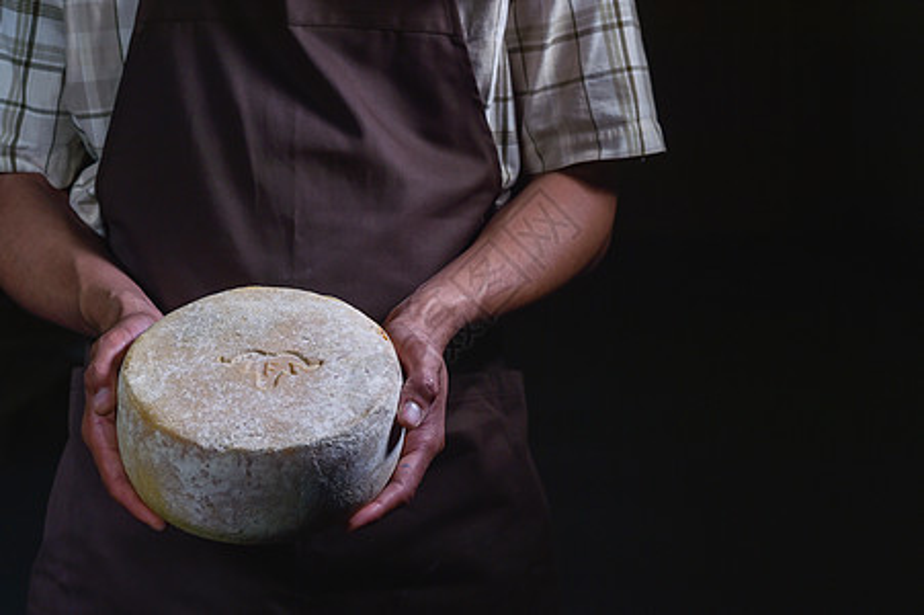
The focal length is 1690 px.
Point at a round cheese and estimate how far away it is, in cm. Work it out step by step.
Pixel: (259, 413)
Endpoints: (119, 439), (400, 386)
Size in pixels = √((400 − 119)² + (439 − 386)²) = 286 px
Actual size ≈ 20.5 cm
Distance from the camera = focal length × actual size / size in pixels = 1690 × 20.5 / 286 = 121.1 cm
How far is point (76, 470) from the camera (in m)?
1.410
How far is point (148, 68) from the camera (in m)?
1.399
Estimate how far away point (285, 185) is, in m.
1.372
